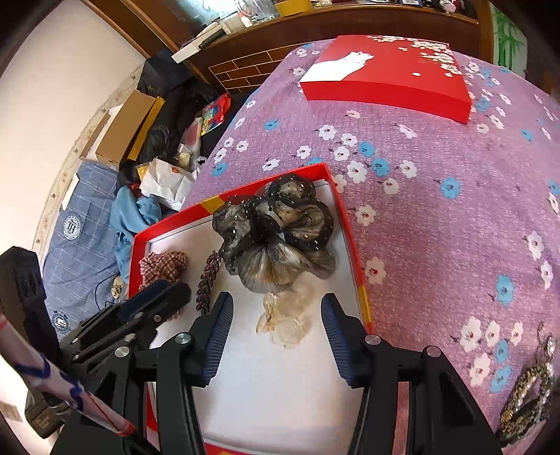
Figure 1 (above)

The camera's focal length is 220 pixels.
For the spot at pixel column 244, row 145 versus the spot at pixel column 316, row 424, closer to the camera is the spot at pixel column 316, row 424.
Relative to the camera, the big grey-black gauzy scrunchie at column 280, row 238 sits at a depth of 16 cm.
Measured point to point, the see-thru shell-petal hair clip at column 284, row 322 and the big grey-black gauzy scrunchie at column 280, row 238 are 7 cm apart.
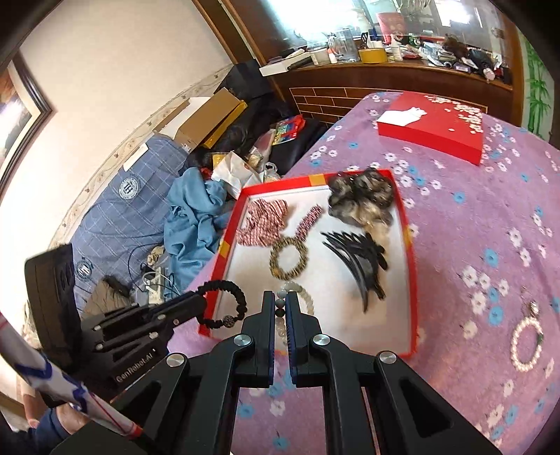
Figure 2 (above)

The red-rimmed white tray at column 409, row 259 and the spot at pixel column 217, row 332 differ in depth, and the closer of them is the red-rimmed white tray at column 409, row 259.
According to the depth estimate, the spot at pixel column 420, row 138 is 31 cm from the camera.
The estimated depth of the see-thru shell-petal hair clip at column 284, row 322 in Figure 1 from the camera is 17 cm.
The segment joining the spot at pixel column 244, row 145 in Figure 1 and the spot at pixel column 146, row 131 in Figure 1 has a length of 75 cm.
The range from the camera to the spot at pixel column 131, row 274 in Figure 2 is 103 cm.
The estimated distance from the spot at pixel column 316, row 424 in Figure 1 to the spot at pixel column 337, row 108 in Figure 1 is 35 cm.
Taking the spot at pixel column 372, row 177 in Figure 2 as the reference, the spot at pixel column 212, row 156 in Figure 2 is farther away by 70 cm.
